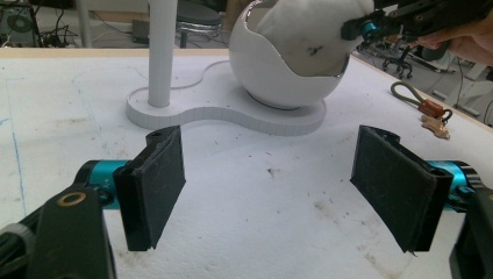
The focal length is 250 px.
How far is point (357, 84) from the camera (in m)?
0.490
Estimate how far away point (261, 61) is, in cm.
24.4
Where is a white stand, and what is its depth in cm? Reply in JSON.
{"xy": [195, 106], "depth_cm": 25.6}
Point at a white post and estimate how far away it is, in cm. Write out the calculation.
Pixel: (162, 62)
Endpoints: (150, 54), (172, 54)
Size in the image = 172 - 150 = 22 px
Real size: about 1.8 cm
Depth = focal length * real size / size in the image = 250 * 1.8 / 22 = 20.5 cm
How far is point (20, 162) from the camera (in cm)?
17.0
